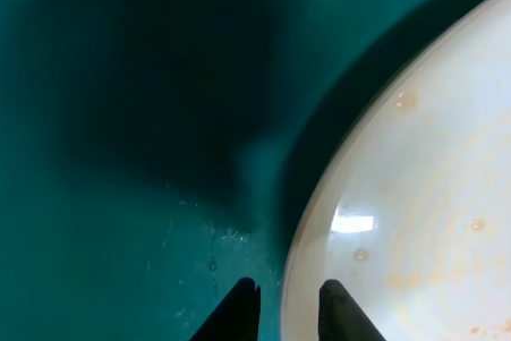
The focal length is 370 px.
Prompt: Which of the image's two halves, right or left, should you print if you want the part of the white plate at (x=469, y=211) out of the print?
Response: left

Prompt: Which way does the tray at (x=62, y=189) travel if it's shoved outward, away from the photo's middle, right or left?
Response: left

